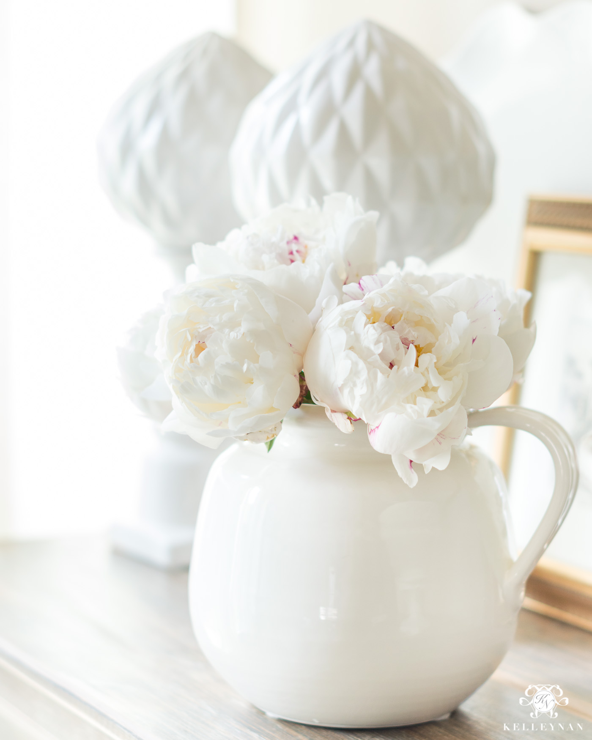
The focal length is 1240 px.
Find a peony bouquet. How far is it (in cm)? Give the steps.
Position in the image: (335, 339)
Edges: (160, 321), (524, 357)
Size in the image = √((524 − 160)² + (357 − 321)²) = 366 px
Real size ≈ 19.7 cm
Distance = focal length × real size / size in the image = 1240 × 19.7 / 366 = 66.7 cm
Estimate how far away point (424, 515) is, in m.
0.722
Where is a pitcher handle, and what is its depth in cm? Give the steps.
Position in the image: (562, 480)
Edges: (517, 593), (530, 409)
Size in the image = √((530 − 517)² + (593 − 409)²) = 184 px
Real size ≈ 11.2 cm
Distance = focal length × real size / size in the image = 1240 × 11.2 / 184 = 75.5 cm
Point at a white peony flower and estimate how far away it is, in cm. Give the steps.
Position in the image: (409, 363)
Edges: (311, 392), (500, 337)
Size in the image = √((500 − 311)² + (392 − 337)²) = 197 px
Real size ≈ 10.3 cm
Distance = focal length × real size / size in the image = 1240 × 10.3 / 197 = 64.8 cm
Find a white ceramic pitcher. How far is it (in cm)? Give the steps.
Position in the image: (361, 572)
Edges: (192, 613), (562, 519)
Size in the image = √((562 − 192)² + (613 − 519)²) = 382 px
Real size ≈ 22.6 cm
Distance = focal length × real size / size in the image = 1240 × 22.6 / 382 = 73.4 cm
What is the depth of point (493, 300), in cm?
67.8
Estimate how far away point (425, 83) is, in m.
0.942
